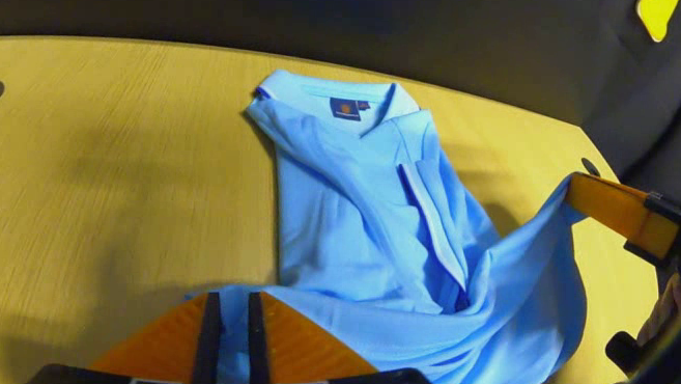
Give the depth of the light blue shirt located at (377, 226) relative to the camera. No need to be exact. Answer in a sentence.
From the lens, the light blue shirt located at (377, 226) is about 20 cm away.
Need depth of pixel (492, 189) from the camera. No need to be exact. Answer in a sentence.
The distance from the camera to pixel (492, 189) comes out to 31 cm.
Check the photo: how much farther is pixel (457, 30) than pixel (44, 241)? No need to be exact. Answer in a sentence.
Taking pixel (44, 241) as the reference, pixel (457, 30) is farther away by 19 cm.
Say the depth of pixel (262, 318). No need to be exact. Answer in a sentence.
Pixel (262, 318) lies at roughly 12 cm from the camera.
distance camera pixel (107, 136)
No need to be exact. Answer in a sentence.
From the viewpoint of this photo, pixel (107, 136) is 19 cm away.
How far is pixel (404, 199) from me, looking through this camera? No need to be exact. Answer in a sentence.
The range from the camera to pixel (404, 199) is 24 cm.
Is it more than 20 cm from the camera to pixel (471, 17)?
Yes.
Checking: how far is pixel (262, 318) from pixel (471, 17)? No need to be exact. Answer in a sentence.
Pixel (262, 318) and pixel (471, 17) are 36 cm apart.
